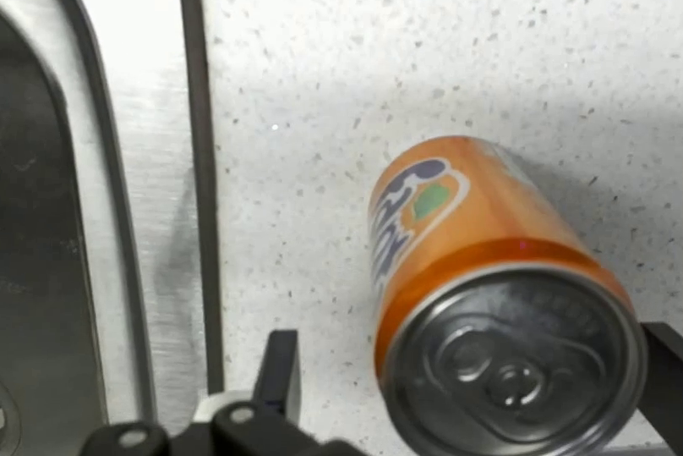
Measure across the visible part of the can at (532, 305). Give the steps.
True span ≈ 5.0 cm
Edges: (378, 312), (630, 302)
Apparent span = √((630 − 378)² + (312 − 302)²) = 252 px
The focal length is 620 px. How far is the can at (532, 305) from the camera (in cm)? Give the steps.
Depth = focal length × true span ÷ apparent span = 620 × 5.0 ÷ 252 = 12.3 cm
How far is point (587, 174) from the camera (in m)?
0.213
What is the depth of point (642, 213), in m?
0.219
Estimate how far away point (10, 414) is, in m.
0.437
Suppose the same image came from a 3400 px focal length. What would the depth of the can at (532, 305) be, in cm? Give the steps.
Depth = focal length × true span ÷ apparent span = 3400 × 5.0 ÷ 252 = 67.5 cm
